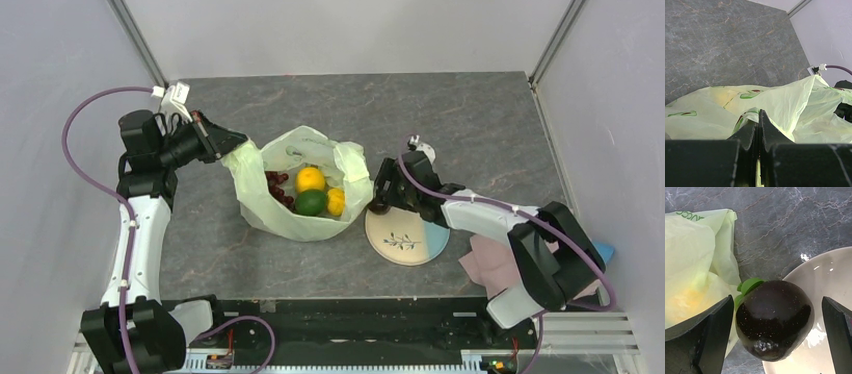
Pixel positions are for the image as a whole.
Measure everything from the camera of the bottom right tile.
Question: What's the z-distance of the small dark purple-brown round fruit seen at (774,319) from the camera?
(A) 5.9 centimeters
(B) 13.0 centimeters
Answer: B

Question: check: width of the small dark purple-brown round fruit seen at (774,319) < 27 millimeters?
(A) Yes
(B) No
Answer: B

